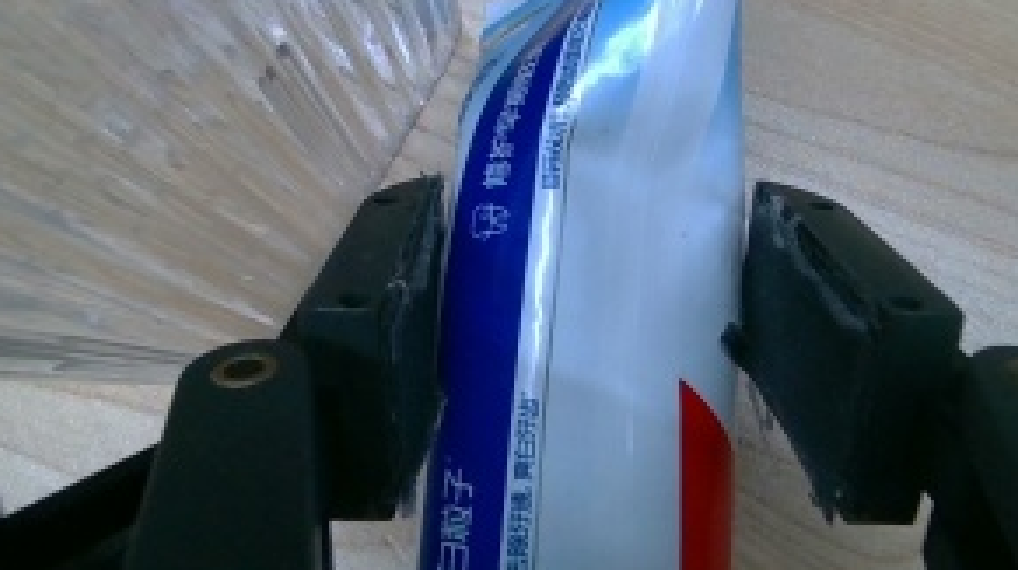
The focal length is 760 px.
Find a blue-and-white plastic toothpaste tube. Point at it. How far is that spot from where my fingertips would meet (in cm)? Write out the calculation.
Where the fingertips would meet: pixel (593, 260), depth ~ 11.2 cm
Blue-and-white plastic toothpaste tube: pixel (578, 470), depth ~ 8.5 cm
Ahead = object depth - fingertip depth = 8.5 - 11.2 = -2.7 cm
Right of the fingertips ~ -0.4 cm
Down from the fingertips ~ 2.2 cm
Straight-line distance = sqrt(ahead**2 + right**2 + down**2) = sqrt((-2.7)**2 + (-0.4)**2 + 2.2**2) = 3.5 cm
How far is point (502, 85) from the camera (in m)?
0.102
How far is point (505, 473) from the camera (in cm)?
8.4
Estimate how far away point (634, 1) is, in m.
0.088
